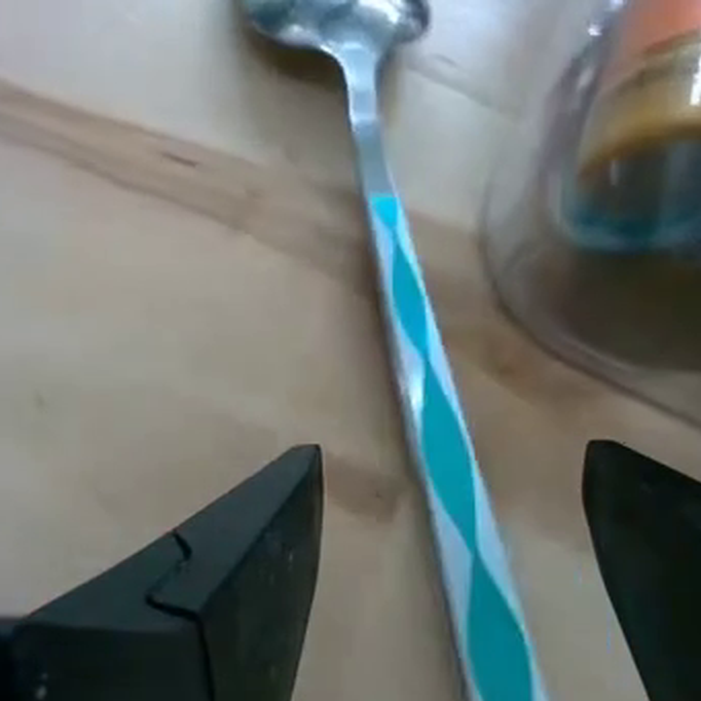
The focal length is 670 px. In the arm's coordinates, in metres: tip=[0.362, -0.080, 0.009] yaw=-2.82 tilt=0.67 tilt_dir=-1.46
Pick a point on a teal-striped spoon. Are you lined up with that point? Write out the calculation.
Teal-striped spoon: at (420, 387)
Going straight down, the gripper lands at: (452, 487)
Gap right in the image ≈ -0.006 m
Gap up in the image ≈ 0.019 m
Image right, in the arm's axes = (cos(yaw), sin(yaw)) = (cos(-2.82), sin(-2.82)) = (-0.949, -0.316)
Image up, in the arm's axes = (-sin(yaw), cos(yaw)) = (0.316, -0.949)
Move = gap right × image right + gap up × image up = -0.006 × (-0.949, -0.316) + 0.019 × (0.316, -0.949) = (0.012, -0.016) m
Goal = tip + move = (0.362, -0.080) + (0.012, -0.016) = (0.374, -0.096) m
Length of the move = √(0.012² + (-0.016)²) = 0.02000 m
Lined up (within 0.02 m)? 0.02000 ≥ 0.02, so no
